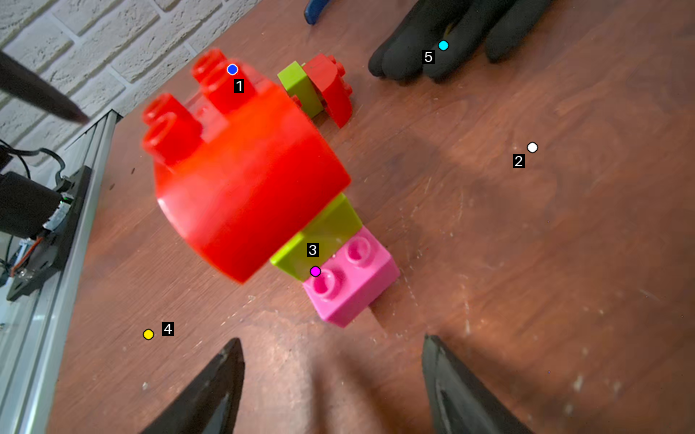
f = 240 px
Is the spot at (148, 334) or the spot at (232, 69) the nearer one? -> spot at (232, 69)
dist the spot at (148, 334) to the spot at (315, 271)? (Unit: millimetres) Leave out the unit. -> 153
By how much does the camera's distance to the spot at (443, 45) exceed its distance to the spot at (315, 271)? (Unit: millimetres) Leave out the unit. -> 60
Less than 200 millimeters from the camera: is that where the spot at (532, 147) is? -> yes
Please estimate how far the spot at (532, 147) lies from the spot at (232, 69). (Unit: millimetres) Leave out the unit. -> 131
